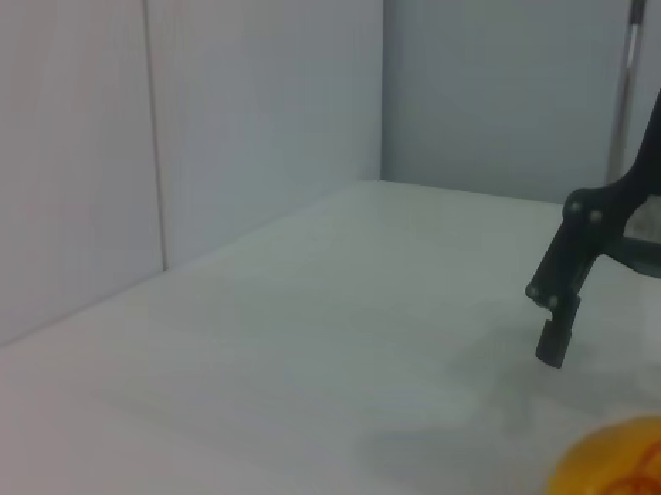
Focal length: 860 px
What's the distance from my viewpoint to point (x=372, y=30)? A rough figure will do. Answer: ~88 cm
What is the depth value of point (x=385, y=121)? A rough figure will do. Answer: ~94 cm
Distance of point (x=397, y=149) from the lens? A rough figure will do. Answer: ~94 cm
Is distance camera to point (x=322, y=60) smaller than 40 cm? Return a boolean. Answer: false
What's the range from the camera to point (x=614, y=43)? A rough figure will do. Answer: ~80 cm
